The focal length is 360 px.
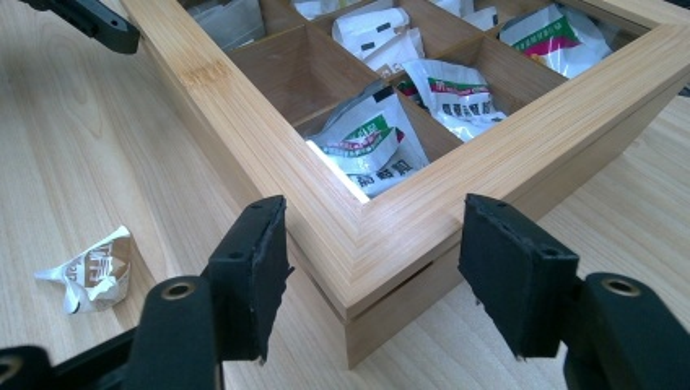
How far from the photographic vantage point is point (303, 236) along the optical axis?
0.092 m

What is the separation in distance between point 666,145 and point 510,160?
207 mm

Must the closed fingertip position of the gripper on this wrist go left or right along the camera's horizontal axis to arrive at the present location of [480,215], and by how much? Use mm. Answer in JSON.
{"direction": "right", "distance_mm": 24}

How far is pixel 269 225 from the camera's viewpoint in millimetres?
82

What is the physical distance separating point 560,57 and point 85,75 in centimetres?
36.3

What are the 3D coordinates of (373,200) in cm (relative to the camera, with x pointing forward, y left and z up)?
(11.1, -0.9, -0.2)

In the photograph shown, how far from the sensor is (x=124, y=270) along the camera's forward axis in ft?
0.588

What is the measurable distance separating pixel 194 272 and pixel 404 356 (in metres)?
0.120

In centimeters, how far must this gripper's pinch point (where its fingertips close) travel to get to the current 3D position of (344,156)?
4.6

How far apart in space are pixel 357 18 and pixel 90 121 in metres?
0.217

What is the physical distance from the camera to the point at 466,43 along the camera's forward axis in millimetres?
183

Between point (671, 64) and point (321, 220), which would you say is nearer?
point (321, 220)

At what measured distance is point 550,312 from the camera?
0.069m

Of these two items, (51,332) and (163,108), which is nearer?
(51,332)

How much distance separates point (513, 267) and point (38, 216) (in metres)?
0.270

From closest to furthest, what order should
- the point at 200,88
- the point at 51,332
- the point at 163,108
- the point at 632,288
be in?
the point at 632,288, the point at 200,88, the point at 51,332, the point at 163,108

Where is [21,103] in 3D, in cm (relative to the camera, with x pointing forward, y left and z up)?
(28.4, 26.0, 7.4)

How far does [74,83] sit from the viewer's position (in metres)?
0.297

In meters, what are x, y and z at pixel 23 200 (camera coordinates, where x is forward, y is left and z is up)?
(0.228, 0.208, -0.004)

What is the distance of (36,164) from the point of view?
0.245 meters

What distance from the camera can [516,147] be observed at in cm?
12.7

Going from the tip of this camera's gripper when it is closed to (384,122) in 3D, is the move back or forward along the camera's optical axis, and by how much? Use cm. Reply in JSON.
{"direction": "forward", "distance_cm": 4.8}

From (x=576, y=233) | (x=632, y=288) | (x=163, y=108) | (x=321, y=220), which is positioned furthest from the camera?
(x=163, y=108)

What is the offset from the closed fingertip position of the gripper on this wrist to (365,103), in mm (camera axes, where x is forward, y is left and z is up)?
(48, -1, 48)

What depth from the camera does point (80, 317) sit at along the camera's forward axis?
183mm

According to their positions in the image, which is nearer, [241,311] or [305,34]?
[241,311]

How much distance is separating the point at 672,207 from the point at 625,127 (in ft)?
0.234
